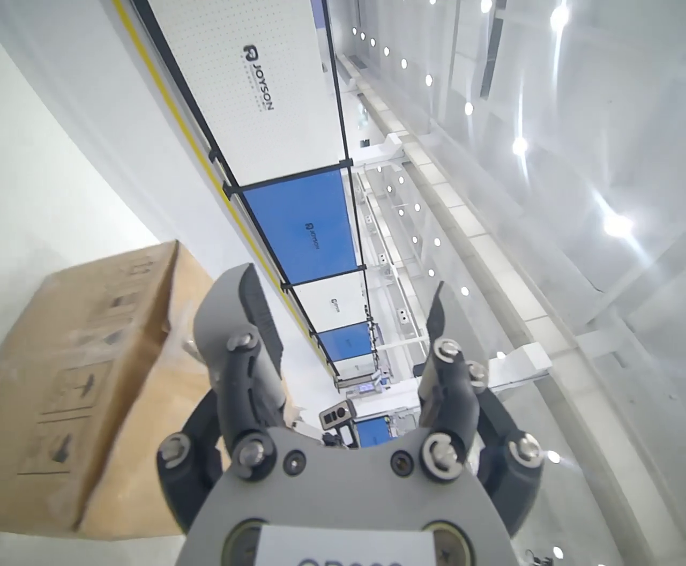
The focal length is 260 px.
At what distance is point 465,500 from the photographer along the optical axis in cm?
5.3

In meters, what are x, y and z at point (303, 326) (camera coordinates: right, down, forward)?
(-0.703, 0.649, 3.855)

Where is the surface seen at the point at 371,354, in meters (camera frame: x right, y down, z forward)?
(0.428, 1.428, 5.152)

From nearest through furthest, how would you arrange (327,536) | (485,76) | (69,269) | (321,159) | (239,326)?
1. (327,536)
2. (239,326)
3. (69,269)
4. (321,159)
5. (485,76)

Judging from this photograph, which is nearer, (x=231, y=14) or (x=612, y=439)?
(x=231, y=14)

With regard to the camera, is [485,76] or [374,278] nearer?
[485,76]

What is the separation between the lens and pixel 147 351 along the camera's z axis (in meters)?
0.19

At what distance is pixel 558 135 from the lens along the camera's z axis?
174.27 inches

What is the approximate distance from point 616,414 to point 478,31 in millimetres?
8001

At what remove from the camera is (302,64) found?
1686mm

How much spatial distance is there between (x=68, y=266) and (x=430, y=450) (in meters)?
0.43

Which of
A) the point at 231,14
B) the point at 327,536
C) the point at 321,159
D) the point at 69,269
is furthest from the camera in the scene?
the point at 321,159

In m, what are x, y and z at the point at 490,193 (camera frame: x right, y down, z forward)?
(3.445, -2.204, 6.235)

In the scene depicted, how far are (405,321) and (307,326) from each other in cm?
413.1

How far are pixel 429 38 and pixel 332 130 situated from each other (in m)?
6.77

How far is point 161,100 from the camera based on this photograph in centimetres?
151.3

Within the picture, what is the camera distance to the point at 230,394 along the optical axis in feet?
0.24

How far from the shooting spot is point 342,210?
263.3 centimetres

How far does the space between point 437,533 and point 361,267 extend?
3280 mm

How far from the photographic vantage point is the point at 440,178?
7.36m

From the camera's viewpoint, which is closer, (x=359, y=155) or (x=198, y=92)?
(x=198, y=92)

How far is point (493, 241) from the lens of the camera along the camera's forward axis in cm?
635.8

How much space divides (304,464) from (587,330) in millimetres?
6823
